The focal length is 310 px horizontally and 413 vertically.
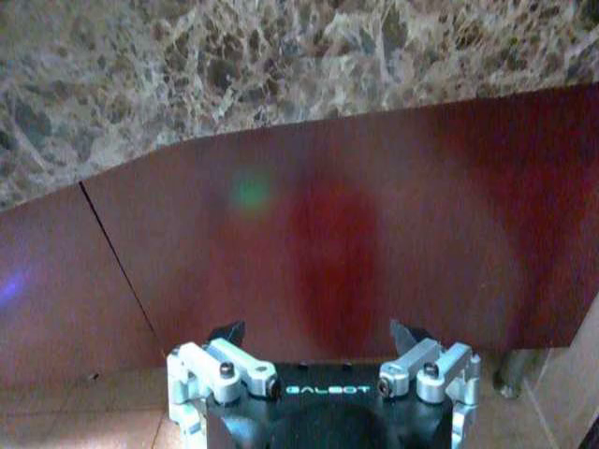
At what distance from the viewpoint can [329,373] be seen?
0.13 metres
